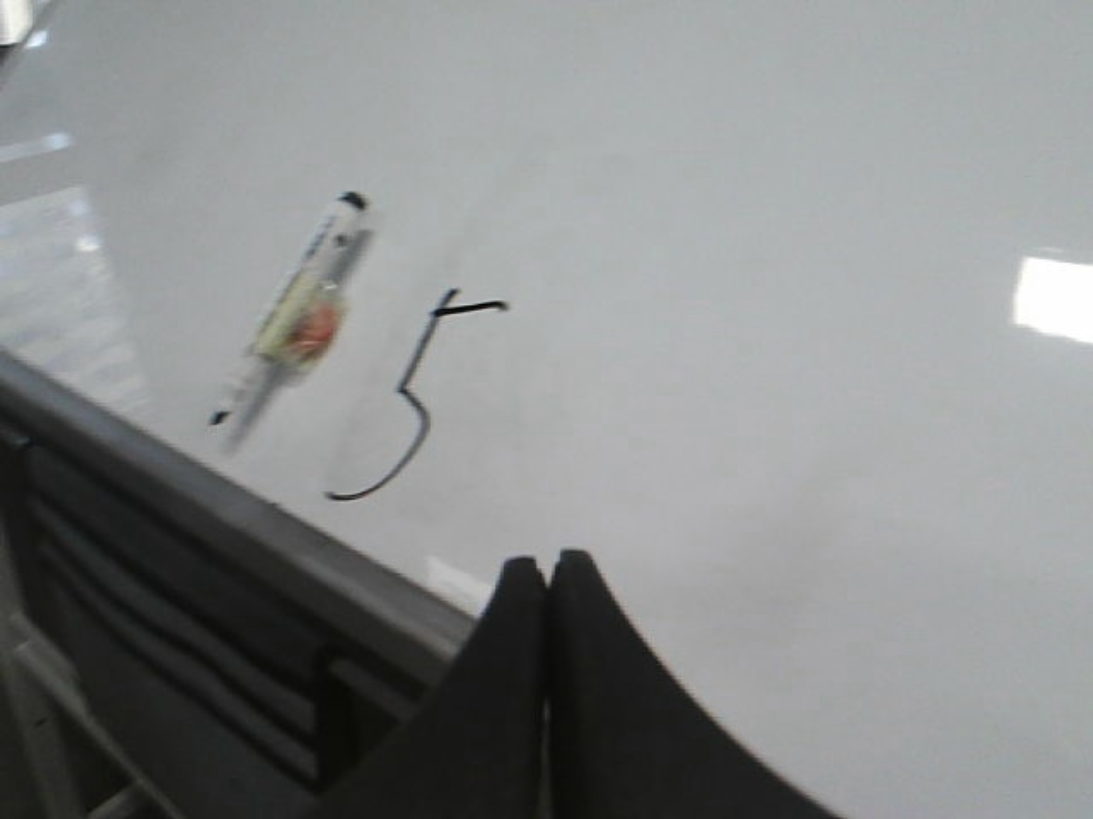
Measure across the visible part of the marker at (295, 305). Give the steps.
Physical span ≈ 13.4 cm
Edges: (230, 415), (360, 197)
Apparent span = √((360 − 230)² + (415 − 197)²) = 254 px
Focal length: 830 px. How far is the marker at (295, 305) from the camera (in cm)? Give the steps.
Depth = focal length × physical span / apparent span = 830 × 13.4 / 254 = 43.8 cm
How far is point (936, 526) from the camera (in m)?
0.26
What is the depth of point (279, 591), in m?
0.41
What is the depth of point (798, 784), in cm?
25.5
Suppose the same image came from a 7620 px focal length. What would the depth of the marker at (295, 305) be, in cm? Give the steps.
Depth = focal length × physical span / apparent span = 7620 × 13.4 / 254 = 402.0 cm
